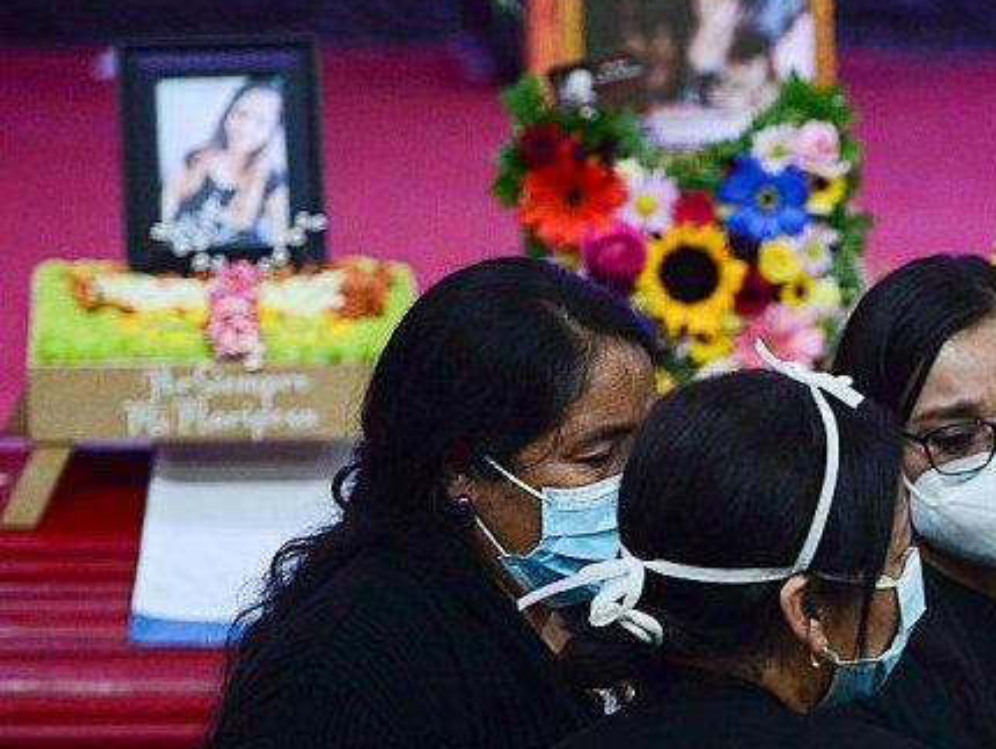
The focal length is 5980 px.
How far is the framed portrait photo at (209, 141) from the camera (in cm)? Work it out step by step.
Edges: (190, 41), (190, 275)
Physical size ≈ 26.4 cm
Apparent size = 275 - 41 = 234 px
Distance from the camera = focal length * physical size / apparent size = 5980 * 26.4 / 234 = 674.7 cm
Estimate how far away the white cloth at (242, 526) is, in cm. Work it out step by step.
Edges: (141, 520), (333, 519)
Physical size ≈ 20.3 cm
Apparent size = sqrt((333 - 141)^2 + (520 - 519)^2) = 192 px
Distance from the camera = focal length * physical size / apparent size = 5980 * 20.3 / 192 = 632.3 cm
